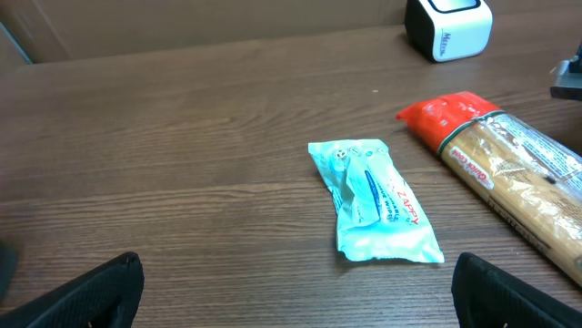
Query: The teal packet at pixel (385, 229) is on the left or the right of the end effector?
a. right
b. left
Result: a
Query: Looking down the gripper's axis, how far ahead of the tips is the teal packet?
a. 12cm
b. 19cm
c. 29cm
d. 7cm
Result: a
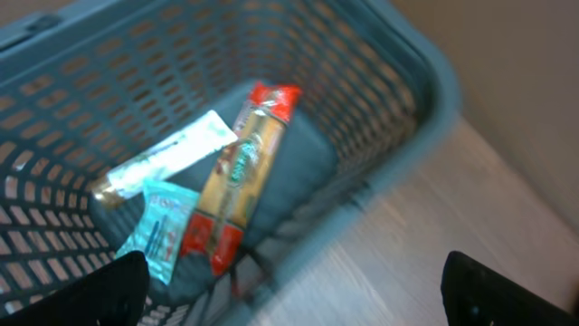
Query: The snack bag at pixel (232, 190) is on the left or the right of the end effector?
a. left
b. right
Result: a
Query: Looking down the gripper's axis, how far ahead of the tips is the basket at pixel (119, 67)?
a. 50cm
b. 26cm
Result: b
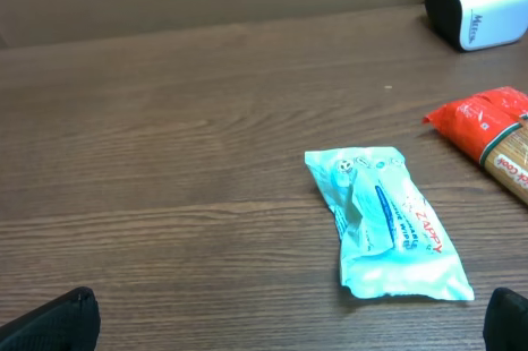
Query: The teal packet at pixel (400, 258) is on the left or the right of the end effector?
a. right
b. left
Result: a
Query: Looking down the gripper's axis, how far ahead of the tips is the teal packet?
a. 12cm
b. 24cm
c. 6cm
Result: a
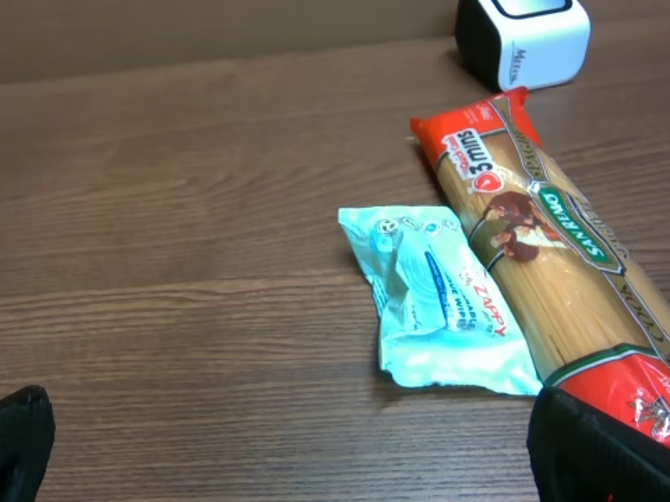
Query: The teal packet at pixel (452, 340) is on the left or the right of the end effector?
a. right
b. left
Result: a
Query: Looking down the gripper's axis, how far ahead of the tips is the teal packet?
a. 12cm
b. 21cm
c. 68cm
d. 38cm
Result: a
